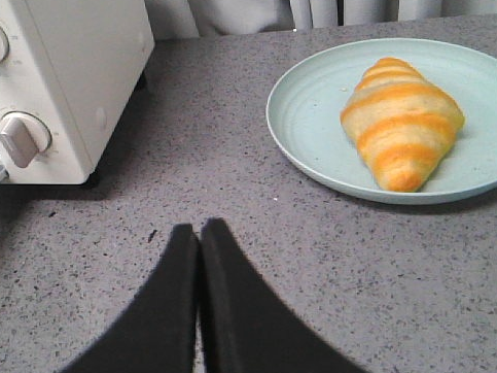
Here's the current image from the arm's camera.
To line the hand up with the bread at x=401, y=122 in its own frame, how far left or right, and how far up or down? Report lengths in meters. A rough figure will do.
Go 0.14 meters to the right and 0.05 meters down.
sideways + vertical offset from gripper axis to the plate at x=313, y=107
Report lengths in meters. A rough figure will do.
To line the gripper up with the plate at x=313, y=107 in its own frame, it should move 0.10 meters to the right and 0.07 meters down.
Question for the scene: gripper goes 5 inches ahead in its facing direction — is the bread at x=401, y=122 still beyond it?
Yes
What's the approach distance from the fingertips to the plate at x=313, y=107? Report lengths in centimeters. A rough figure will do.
Roughly 32 centimeters.
